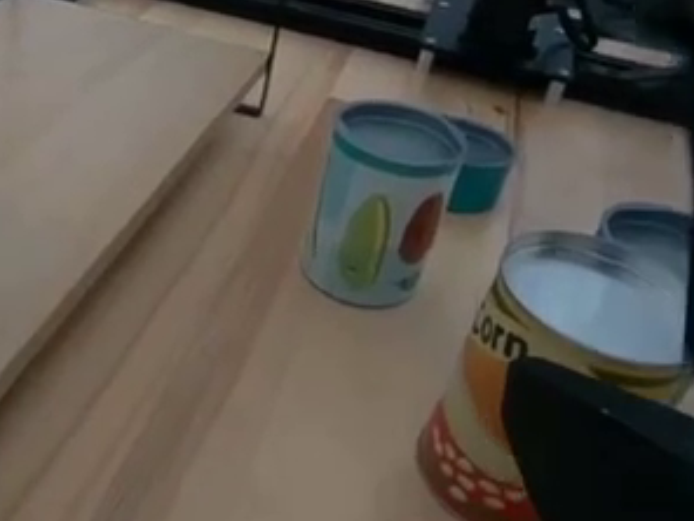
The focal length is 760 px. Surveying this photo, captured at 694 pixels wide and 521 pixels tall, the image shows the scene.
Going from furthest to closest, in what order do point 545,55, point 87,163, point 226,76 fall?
point 545,55 > point 226,76 > point 87,163

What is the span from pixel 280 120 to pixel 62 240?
0.799 ft

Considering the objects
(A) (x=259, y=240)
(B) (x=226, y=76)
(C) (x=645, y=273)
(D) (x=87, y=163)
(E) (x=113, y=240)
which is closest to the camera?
(C) (x=645, y=273)

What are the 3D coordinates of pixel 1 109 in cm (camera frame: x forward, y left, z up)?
(38.8, 18.8, 8.3)

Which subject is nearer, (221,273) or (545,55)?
(221,273)

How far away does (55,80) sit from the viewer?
0.425 meters

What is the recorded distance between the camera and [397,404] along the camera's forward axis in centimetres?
34.3

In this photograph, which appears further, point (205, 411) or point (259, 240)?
point (259, 240)

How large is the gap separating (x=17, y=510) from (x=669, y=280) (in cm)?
24.2

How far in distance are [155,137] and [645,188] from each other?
34.2 centimetres

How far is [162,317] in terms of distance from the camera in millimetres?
350

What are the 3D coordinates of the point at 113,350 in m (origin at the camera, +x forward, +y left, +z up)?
(0.326, 0.104, -0.040)

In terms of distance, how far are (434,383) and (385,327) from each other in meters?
0.039

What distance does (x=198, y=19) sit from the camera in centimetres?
64.9

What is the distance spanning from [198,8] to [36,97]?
30.3 centimetres

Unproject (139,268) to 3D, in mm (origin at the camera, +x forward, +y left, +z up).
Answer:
(373, 105, -4)

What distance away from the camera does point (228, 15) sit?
671 millimetres

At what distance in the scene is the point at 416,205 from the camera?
353 millimetres

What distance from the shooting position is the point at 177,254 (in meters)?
0.388

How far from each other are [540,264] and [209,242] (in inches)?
7.30

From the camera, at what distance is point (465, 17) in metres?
0.683

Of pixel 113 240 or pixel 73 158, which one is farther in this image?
pixel 73 158

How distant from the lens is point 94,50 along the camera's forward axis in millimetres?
468
